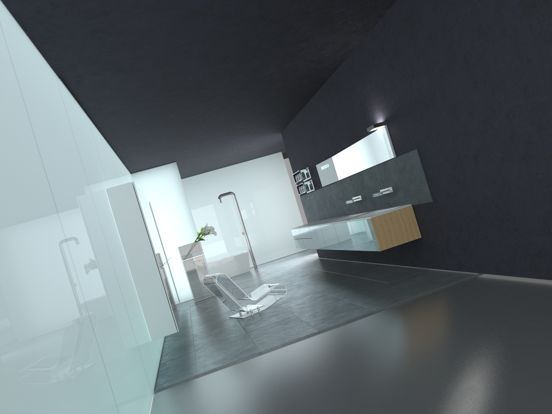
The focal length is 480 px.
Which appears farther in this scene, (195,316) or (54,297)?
(195,316)

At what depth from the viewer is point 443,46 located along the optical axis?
568 centimetres

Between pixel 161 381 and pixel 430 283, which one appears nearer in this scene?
pixel 161 381

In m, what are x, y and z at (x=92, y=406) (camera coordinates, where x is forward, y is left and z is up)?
(2.93, 1.12, -1.16)

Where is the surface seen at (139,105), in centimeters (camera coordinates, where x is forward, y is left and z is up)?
(743, 213, 174)

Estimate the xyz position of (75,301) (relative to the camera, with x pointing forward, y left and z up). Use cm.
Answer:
(328, 137, -57)

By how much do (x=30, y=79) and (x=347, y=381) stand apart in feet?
12.1

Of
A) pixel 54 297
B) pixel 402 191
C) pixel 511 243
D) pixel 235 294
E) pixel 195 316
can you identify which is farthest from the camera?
pixel 195 316

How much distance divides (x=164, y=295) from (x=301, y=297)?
275 centimetres

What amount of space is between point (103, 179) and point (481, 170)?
5.00m

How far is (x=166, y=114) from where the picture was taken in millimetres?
8384

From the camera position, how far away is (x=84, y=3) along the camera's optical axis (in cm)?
419

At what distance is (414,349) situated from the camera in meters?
4.37

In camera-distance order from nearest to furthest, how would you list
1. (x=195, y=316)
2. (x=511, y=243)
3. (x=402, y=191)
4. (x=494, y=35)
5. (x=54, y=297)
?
(x=54, y=297)
(x=494, y=35)
(x=511, y=243)
(x=402, y=191)
(x=195, y=316)

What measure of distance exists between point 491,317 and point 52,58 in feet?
17.0

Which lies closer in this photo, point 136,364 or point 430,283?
point 136,364

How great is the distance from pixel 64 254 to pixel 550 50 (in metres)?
4.41

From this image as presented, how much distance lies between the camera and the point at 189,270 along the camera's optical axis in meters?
12.4

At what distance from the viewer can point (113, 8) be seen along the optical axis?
4416 millimetres

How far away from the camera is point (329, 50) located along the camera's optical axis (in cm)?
757

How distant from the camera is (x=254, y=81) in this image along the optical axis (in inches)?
314

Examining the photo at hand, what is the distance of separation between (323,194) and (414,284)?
509cm

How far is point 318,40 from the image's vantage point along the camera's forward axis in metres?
6.96
